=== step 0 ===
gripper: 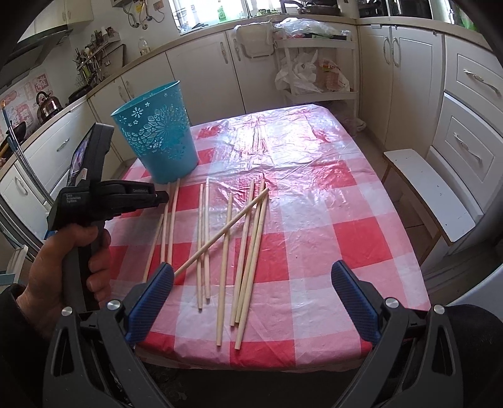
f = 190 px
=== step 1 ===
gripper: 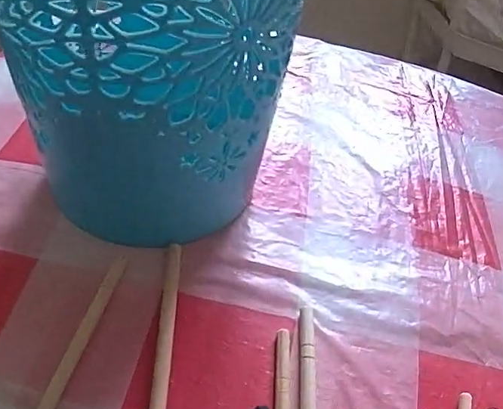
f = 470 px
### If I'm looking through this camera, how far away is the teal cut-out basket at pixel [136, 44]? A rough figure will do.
5 inches

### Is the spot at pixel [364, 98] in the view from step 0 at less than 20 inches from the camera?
no

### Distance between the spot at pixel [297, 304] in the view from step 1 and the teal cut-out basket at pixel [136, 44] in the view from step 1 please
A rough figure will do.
5 inches

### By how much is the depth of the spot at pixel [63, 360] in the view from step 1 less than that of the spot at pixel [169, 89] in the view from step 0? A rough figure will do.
3 inches

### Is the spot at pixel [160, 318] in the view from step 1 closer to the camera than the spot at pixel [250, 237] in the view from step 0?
yes

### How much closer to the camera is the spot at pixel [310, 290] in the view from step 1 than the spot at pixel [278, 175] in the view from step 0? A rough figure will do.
3 inches

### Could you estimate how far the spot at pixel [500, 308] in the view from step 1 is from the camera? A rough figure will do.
8 inches

